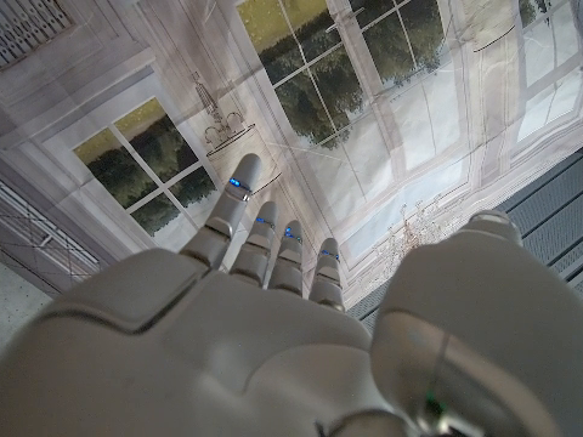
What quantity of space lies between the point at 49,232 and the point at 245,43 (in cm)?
46.5

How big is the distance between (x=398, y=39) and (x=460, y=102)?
7.75 inches

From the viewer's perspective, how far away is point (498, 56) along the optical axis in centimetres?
56.4

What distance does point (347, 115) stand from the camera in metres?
0.546

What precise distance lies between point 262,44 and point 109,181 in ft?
1.183

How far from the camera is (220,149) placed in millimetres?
539

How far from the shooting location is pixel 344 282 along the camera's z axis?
69.3cm

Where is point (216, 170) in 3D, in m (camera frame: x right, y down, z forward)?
(-0.149, -0.088, 0.554)

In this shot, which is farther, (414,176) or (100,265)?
(414,176)

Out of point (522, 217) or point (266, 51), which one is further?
point (522, 217)

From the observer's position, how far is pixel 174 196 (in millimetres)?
558

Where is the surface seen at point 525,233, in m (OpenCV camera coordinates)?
(1.375, 0.083, 1.516)

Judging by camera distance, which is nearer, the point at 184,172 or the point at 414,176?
the point at 184,172

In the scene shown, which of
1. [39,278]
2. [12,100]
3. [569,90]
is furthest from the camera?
[569,90]

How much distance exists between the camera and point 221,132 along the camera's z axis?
52.9 centimetres

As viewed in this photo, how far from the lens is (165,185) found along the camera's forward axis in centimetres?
54.6

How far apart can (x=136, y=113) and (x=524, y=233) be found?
195.2 centimetres

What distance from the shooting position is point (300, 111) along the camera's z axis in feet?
1.784

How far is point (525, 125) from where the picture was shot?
0.674 m

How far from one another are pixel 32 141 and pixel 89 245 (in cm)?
18.2

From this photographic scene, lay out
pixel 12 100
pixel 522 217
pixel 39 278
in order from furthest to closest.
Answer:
pixel 522 217 → pixel 39 278 → pixel 12 100

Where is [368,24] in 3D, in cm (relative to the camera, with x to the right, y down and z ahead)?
(14.6, -33.5, 51.2)

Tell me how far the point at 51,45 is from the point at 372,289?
0.798 metres
